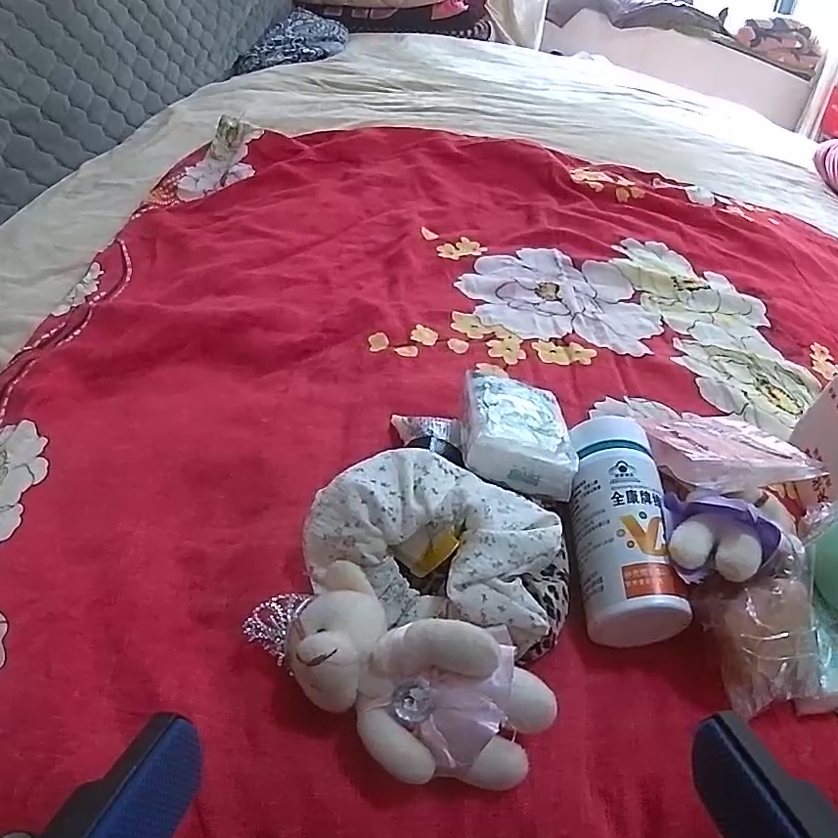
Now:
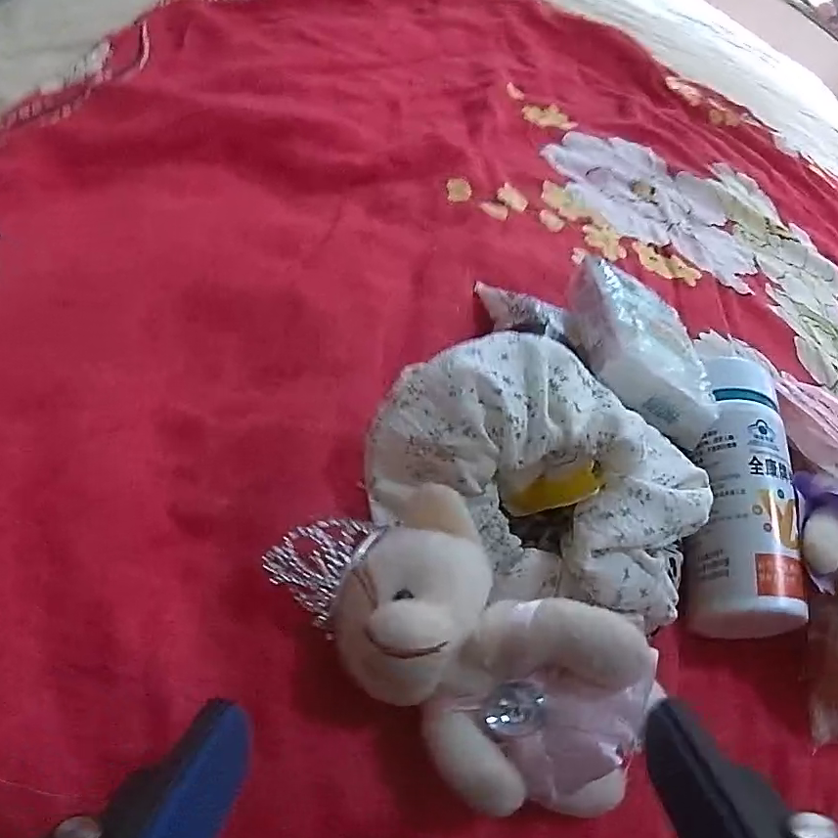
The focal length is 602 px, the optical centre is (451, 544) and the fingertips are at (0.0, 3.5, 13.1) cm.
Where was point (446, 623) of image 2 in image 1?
[344, 643]
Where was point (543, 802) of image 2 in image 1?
[458, 775]
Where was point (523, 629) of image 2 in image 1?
[400, 642]
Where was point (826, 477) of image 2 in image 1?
[698, 491]
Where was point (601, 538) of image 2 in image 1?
[460, 576]
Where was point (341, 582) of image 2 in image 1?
[287, 631]
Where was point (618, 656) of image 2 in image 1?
[467, 651]
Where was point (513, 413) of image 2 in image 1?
[387, 505]
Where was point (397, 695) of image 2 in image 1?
[334, 703]
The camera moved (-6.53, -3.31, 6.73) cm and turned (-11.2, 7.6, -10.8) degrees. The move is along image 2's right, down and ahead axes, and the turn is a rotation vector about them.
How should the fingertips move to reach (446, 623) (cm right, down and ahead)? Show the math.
In image 1: (344, 643)
Lens distortion: small
Without the rotation = (344, 643) rotated by (11.2, -7.6, 10.8) degrees = (255, 496)
Shift in x = 255 - 446 = -191 px
Pixels from centre = 255 - 451 = -196 px
Depth = (focal length * move right - pixels from centre * move ahead) / shift = (602 * (-6.53) - (-196) * 6.73) / (-191) = (-3931.06 - (-1319.08)) / (-191) = -2611.98 / (-191) = 13.7 cm
Right of the camera = (x - centre x) * depth / focal length = (446 - 451) * 13.7 / 602 = -0.1 cm
Down from the camera = (y - centre y) * depth / focal length = (623 - 544) * 13.7 / 602 = 1.8 cm
Offset = (right, down, depth) - fingertips = (-0.1, 1.8, 13.7) - (0.0, 3.5, 13.1) = (-0.1, -1.7, 0.6) cm
Between the fingers? maybe
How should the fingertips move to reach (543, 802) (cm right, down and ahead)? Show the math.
In image 1: (458, 775)
Lens distortion: large, but it has little effect on this depth
Without the rotation = (458, 775) rotated by (11.2, -7.6, 10.8) degrees = (349, 640)
Shift in x = 349 - 543 = -194 px
Pixels from centre = 349 - 451 = -102 px
Depth = (focal length * move right - pixels from centre * move ahead) / shift = (602 * (-6.53) - (-102) * 6.73) / (-194) = (-3931.06 - (-686.46)) / (-194) = -3244.6 / (-194) = 16.7 cm
Right of the camera ≈ 2.7 cm
Down from the camera ≈ 7.7 cm
Offset = (right, down, depth) - fingertips = (2.7, 7.7, 16.7) - (0.0, 3.5, 13.1) = (2.7, 4.2, 3.6) cm
Between the fingers? no
